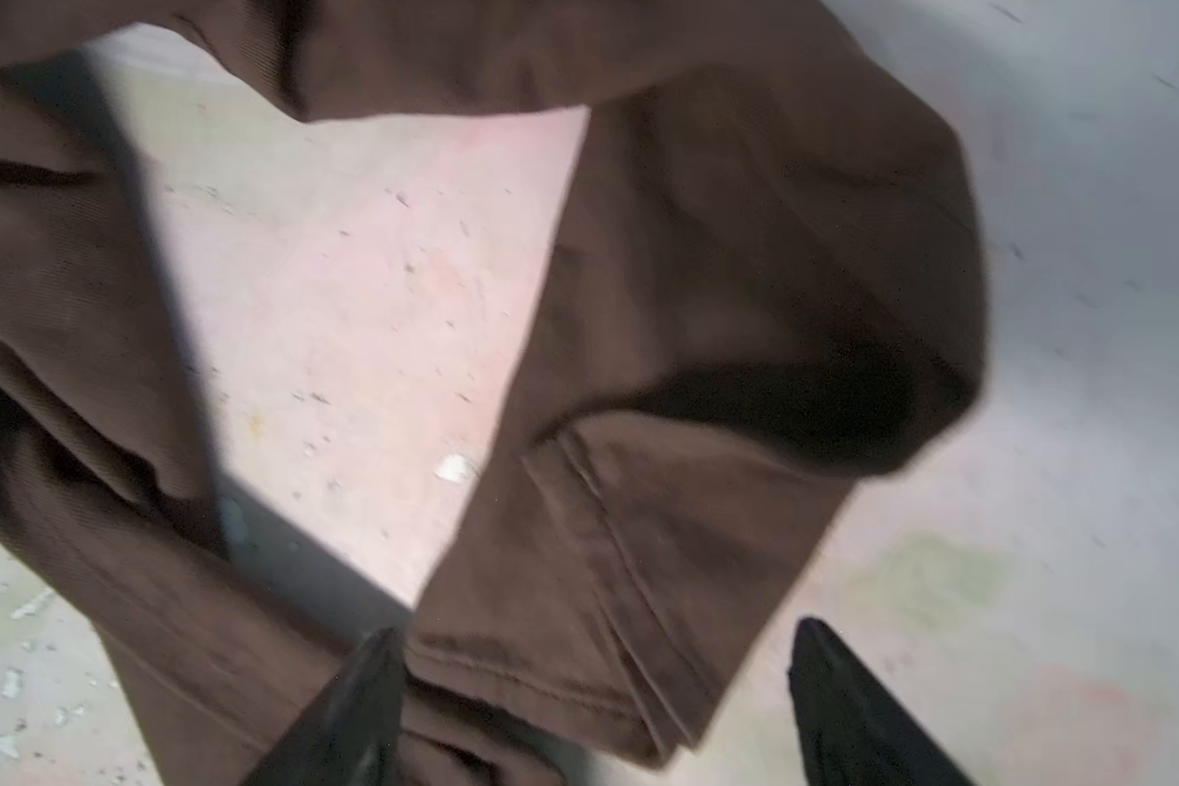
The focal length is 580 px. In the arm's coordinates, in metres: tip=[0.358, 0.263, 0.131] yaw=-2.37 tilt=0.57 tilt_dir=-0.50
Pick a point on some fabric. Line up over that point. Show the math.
Fabric: pixel (755, 348)
Going straight down, the gripper lands at: (635, 497)
Error right in the picture ≈ 0.041 m
Error up in the picture ≈ 0.047 m
Picture right, in the arm's axes = (cos(yaw), sin(yaw)) = (cos(-2.37), sin(-2.37)) = (-0.717, -0.697)
Picture up, in the arm's axes = (-sin(yaw), cos(yaw)) = (0.697, -0.717)
Move = error right × picture right + error up × picture up = 0.041 × (-0.717, -0.697) + 0.047 × (0.697, -0.717) = (0.003, -0.062) m
Goal = tip + move = (0.358, 0.263) + (0.003, -0.062) = (0.361, 0.201) m
Distance to move = √(0.003² + (-0.062)²) = 0.062 m
Lined up to begin with (within 0.02 m)? 0.062 ≥ 0.02, so no
